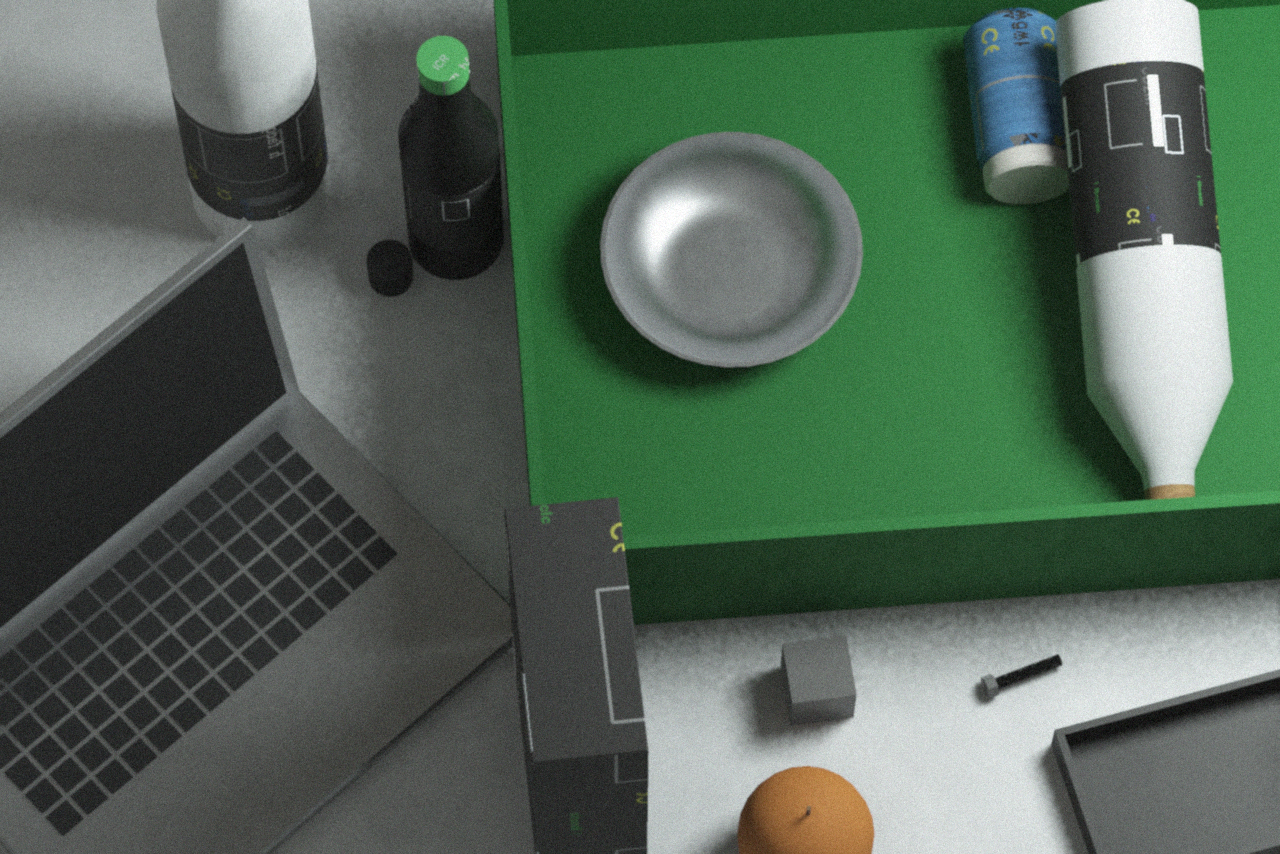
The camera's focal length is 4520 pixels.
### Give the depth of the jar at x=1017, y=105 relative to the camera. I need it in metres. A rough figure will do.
2.8 metres

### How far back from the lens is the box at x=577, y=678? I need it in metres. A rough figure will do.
2.5 metres

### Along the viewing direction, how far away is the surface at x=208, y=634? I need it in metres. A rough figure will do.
2.7 metres

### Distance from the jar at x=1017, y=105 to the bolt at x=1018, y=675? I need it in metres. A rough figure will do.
0.4 metres

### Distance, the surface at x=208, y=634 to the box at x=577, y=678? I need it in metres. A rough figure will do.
0.3 metres

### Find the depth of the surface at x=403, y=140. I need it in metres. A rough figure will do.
2.7 metres

